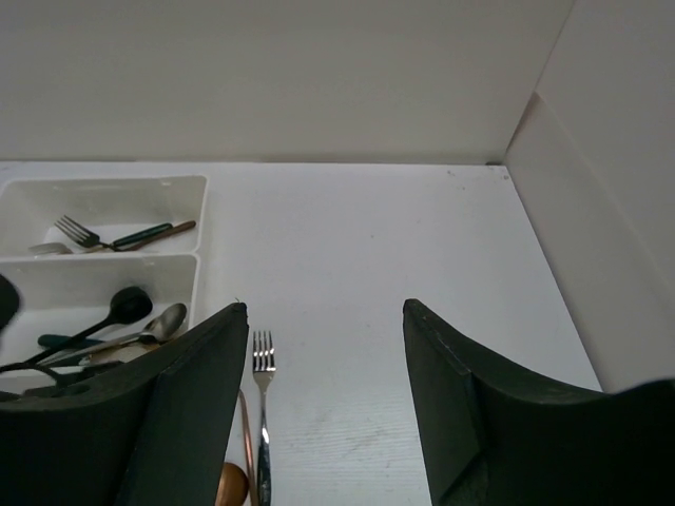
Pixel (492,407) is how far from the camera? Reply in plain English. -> Roughly 2.5 in from the viewpoint.
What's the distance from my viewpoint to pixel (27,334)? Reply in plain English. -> It's about 19.9 in away.
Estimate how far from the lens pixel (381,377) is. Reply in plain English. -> 19.8 in.
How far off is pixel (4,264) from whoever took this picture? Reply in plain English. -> I'd say 18.4 in.
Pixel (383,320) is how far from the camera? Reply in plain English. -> Somewhere near 21.7 in.
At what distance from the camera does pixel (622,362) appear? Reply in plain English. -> Depth: 19.5 in.
